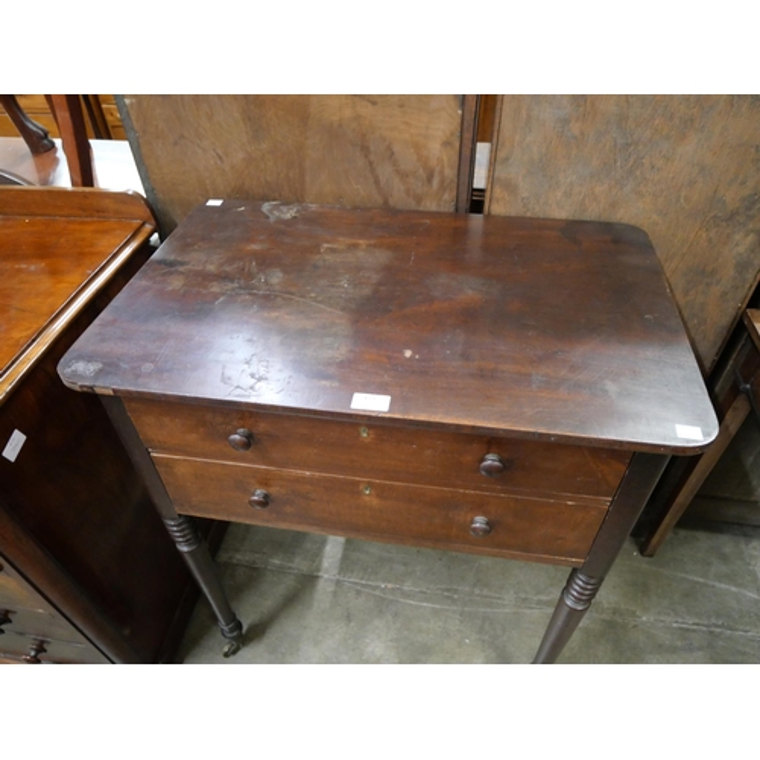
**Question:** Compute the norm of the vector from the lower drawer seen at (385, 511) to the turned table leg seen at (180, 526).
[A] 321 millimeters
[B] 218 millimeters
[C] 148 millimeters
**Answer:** [A] 321 millimeters

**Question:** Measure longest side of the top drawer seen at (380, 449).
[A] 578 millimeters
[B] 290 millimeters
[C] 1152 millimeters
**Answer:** [A] 578 millimeters

